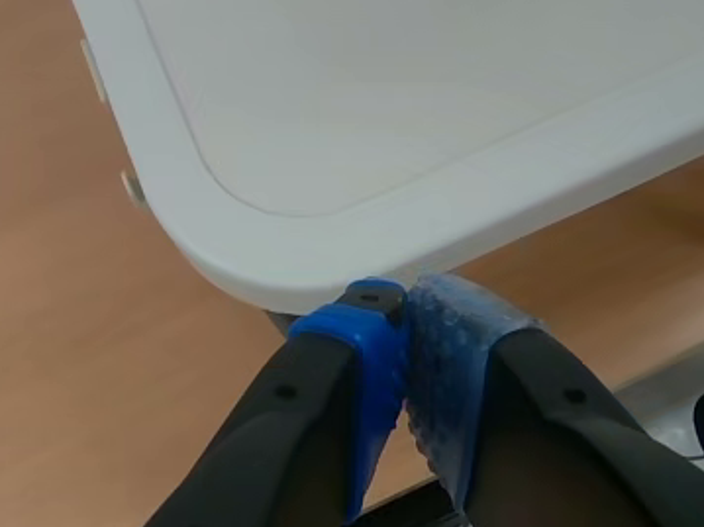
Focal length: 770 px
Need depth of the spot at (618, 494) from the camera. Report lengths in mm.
73 mm

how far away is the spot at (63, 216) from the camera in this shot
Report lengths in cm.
50.7 cm

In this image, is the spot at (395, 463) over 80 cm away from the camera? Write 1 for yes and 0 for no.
0

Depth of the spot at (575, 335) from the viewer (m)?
0.434 m

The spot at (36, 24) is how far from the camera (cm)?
56.7 cm

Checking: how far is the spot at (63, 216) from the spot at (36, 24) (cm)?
16.3 cm

